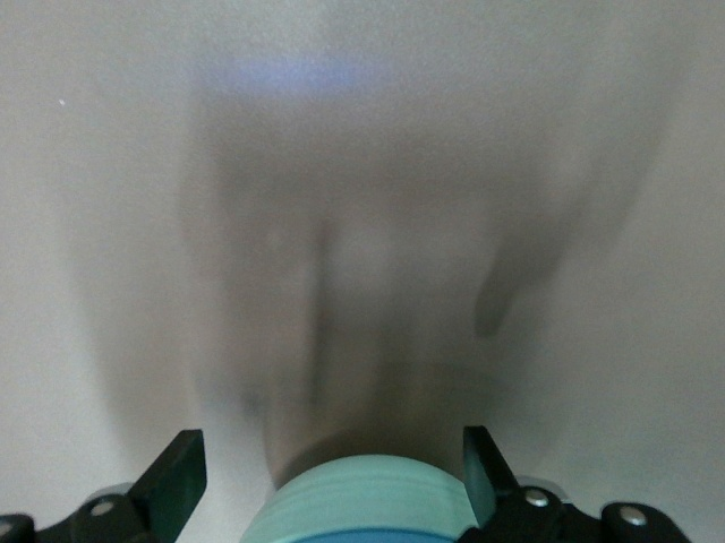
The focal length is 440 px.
Estimate depth: the spot at (320, 187).
(A) 5.9 inches (B) 3.9 inches
(A)
Estimate depth: the spot at (466, 411).
(A) 7.6 inches (B) 13.0 inches (C) 4.5 inches (D) 22.3 inches
(A)
Estimate depth: the spot at (9, 372).
(A) 14.4 inches (B) 7.3 inches
(B)
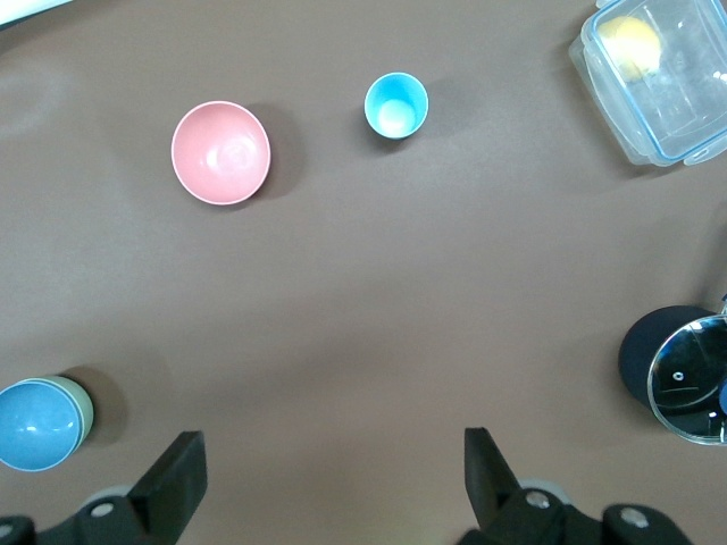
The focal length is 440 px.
Estimate depth: the spot at (695, 101).
(A) 11.9 inches (B) 21.4 inches (C) 3.7 inches (D) 6.6 inches
(B)
Estimate depth: the spot at (422, 354).
(A) 25.7 inches (B) 47.9 inches
(A)
Estimate depth: the spot at (262, 154).
(A) 23.8 inches (B) 12.2 inches
(A)
